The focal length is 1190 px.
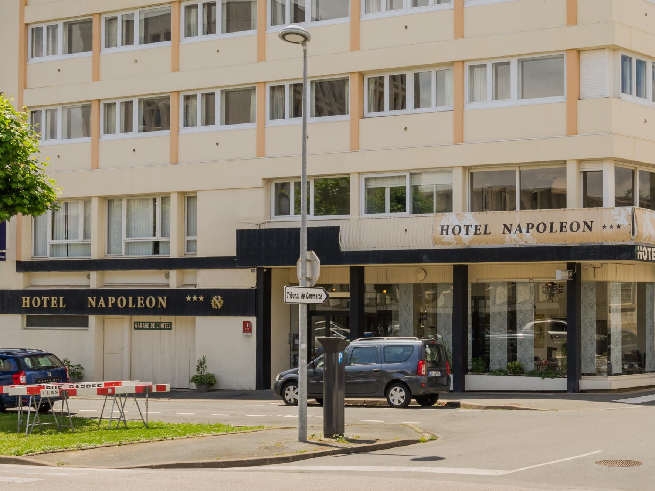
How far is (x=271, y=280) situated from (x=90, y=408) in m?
7.87

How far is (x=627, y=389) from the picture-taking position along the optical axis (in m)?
30.8

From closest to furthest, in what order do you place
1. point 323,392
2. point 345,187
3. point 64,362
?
point 323,392 < point 64,362 < point 345,187

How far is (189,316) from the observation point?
3681cm

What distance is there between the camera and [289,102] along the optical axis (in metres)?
34.8

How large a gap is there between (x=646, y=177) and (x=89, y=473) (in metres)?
19.2

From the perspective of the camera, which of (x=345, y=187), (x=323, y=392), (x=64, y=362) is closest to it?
(x=323, y=392)

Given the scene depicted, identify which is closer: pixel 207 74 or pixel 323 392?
pixel 323 392

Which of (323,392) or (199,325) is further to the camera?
(199,325)

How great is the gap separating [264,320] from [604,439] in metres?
17.1

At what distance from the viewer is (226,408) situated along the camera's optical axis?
29.1 meters

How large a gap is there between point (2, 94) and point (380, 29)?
1024cm

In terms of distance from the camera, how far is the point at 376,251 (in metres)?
32.6

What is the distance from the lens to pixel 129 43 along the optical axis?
38114mm

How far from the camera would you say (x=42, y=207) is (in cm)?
2652

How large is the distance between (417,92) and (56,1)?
1394 cm

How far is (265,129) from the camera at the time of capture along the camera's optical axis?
35148 mm

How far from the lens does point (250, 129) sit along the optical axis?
35.5 m

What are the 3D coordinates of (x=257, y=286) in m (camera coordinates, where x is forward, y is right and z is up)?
(35.18, -2.02, -1.19)

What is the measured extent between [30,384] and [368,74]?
13.2 meters

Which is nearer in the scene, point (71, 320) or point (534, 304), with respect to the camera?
point (534, 304)

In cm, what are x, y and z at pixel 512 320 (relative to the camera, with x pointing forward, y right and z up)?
(3182, 496, -203)

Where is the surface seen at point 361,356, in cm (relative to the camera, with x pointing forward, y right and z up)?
(2749, 80, -254)
